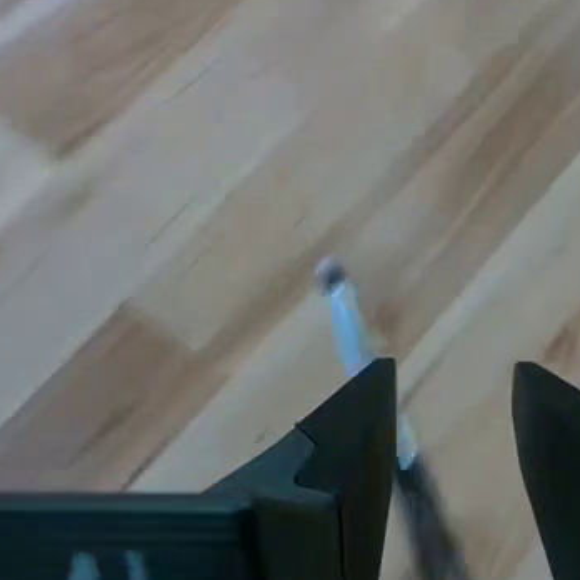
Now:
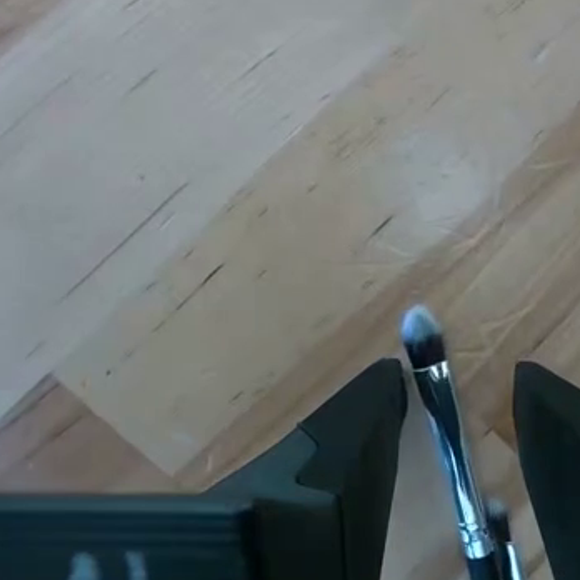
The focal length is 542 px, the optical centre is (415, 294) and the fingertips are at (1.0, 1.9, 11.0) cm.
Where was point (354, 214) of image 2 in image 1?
[291, 205]
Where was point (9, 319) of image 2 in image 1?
[103, 272]
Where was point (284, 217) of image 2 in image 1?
[254, 208]
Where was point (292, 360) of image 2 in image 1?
[263, 286]
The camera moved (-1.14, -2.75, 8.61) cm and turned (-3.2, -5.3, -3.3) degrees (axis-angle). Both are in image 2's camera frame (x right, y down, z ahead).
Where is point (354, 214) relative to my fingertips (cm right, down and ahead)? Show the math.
Match in image 1: (291, 205)
Lens distortion: small
With the camera's turn undone = (291, 205) rotated by (3.2, 5.3, 3.3) degrees = (348, 170)
Parallax in y = 170 - 214 = -44 px
Pixels from centre = 170 - 294 = -124 px
Depth = (focal length * move down - pixels from centre * move ahead) / parallax = (542 * (-2.75) - (-124) * 8.61) / (-44) = (-1490.5 - (-1067.64)) / (-44) = -422.86 / (-44) = 9.6 cm
Right of the camera = (x - centre x) * depth / focal length = (354 - 415) * 9.6 / 542 = -1.1 cm
Down from the camera = (y - centre y) * depth / focal length = (214 - 294) * 9.6 / 542 = -1.4 cm
From the fingertips = (right, down, depth) - fingertips = (-1.1, -1.4, 9.6) - (1.0, 1.9, 11.0) = (-2.1, -3.3, -1.4) cm
Would closing now pinch that exact spot? no
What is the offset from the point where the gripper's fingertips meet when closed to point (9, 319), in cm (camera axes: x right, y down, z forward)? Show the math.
Match in image 1: (103, 272)
Lens distortion: small
With the camera's turn undone = (103, 272) rotated by (3.2, 5.3, 3.3) degrees = (168, 228)
Parallax in x = 168 - 9 = 159 px
Pixels from centre = 168 - 415 = -247 px
Depth = (focal length * move right - pixels from centre * move ahead) / parallax = (542 * (-1.14) - (-247) * 8.61) / 159 = (-617.88 - (-2126.67)) / 159 = 1508.79 / 159 = 9.5 cm
Right of the camera = (x - centre x) * depth / focal length = (9 - 415) * 9.5 / 542 = -7.1 cm
Down from the camera = (y - centre y) * depth / focal length = (319 - 294) * 9.5 / 542 = 0.4 cm
From the fingertips = (right, down, depth) - fingertips = (-7.1, 0.4, 9.5) - (1.0, 1.9, 11.0) = (-8.1, -1.5, -1.5) cm
Would closing now pinch that exact spot? no
